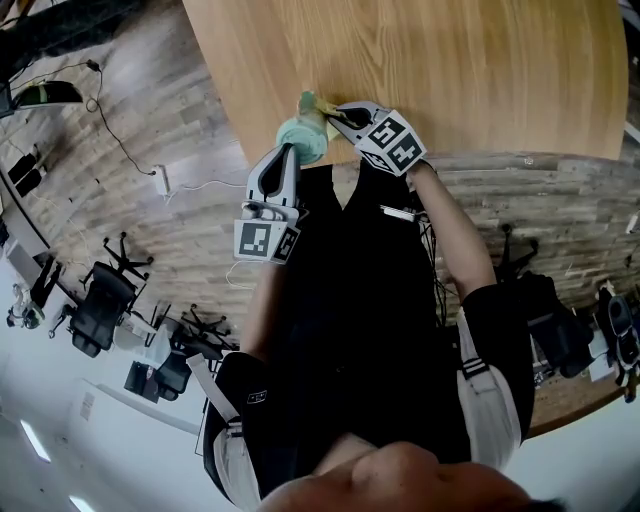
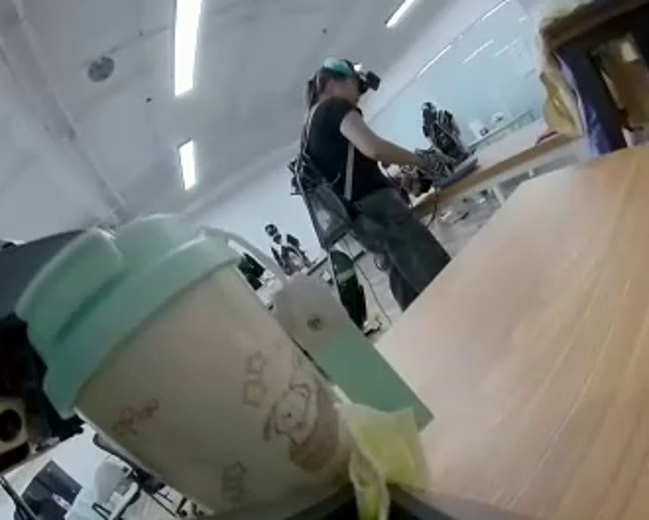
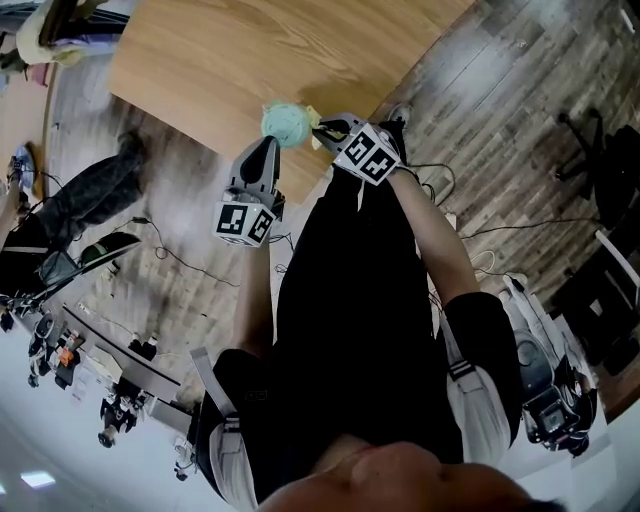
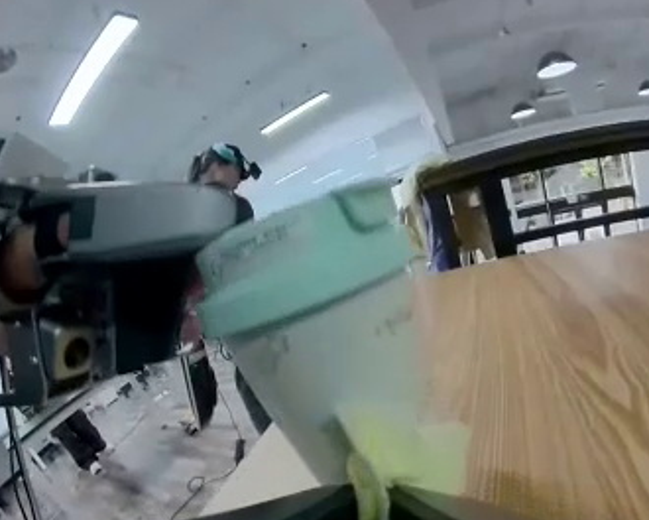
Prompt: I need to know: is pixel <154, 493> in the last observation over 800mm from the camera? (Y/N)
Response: Y.

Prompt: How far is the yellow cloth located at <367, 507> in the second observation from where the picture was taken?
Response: About 72mm.

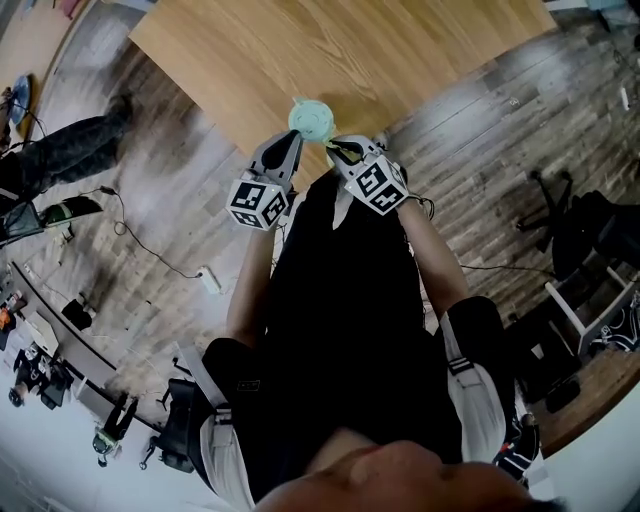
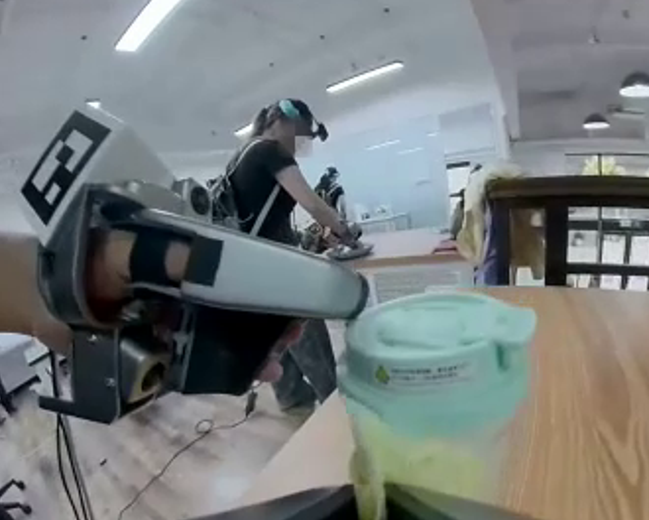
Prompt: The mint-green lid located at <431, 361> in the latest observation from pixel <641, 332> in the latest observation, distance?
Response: About 545mm.

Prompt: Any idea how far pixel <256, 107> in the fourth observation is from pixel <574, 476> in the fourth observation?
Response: About 5890mm.

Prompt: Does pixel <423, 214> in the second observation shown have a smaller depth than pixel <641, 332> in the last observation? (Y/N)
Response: N.

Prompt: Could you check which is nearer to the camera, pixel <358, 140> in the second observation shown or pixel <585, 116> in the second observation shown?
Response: Pixel <585, 116> in the second observation shown.

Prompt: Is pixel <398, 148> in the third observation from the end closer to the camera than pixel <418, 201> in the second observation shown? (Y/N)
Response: N.

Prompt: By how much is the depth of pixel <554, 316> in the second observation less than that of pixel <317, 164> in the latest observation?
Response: 5340mm.

